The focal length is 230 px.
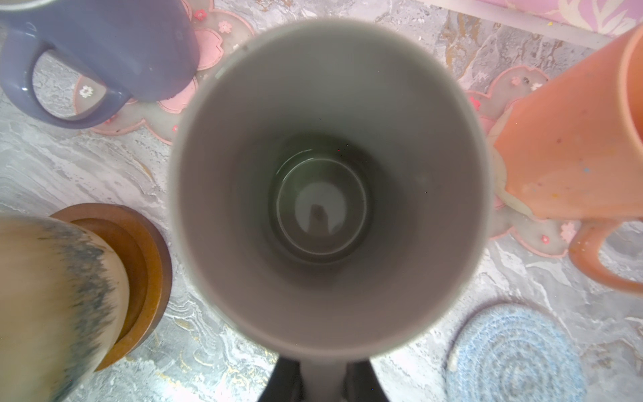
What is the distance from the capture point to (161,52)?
0.489 ft

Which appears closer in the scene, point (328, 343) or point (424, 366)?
point (328, 343)

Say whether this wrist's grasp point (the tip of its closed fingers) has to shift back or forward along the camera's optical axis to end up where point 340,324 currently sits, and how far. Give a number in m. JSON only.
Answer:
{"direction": "back", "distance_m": 0.030}

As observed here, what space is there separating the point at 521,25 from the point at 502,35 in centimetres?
2.6

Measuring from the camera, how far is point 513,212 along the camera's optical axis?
18.7cm

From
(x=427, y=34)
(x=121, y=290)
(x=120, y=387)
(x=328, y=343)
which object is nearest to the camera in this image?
(x=328, y=343)

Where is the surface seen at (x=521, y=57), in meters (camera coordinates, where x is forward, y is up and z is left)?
(0.207, 0.120, -0.183)

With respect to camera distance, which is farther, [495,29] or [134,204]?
[495,29]

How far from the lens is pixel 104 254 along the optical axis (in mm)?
134

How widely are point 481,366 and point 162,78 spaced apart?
0.307 metres

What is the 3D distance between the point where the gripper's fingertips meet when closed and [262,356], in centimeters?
10.5

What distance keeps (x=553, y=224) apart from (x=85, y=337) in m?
0.322

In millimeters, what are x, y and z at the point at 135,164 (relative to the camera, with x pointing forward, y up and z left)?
(182, 25, 150)

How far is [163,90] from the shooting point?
0.572 feet

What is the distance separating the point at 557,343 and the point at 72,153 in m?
0.404

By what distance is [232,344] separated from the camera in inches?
6.66

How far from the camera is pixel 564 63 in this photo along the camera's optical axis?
0.207 metres

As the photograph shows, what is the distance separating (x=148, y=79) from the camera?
0.158 metres

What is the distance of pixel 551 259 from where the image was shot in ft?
0.608

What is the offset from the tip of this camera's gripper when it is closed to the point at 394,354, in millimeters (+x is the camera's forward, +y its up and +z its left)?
(77, -61, -55)

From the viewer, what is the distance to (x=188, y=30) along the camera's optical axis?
0.165m

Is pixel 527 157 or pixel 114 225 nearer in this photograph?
pixel 527 157

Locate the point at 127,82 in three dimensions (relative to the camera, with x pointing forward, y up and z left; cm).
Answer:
(15.2, 7.2, 13.1)

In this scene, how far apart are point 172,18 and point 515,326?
318 mm

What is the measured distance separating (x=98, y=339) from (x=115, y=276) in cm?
3.1

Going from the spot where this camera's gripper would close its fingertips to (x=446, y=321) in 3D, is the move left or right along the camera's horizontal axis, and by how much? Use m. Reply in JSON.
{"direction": "right", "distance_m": 0.098}

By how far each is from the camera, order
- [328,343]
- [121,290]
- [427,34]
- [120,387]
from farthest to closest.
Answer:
1. [427,34]
2. [120,387]
3. [121,290]
4. [328,343]
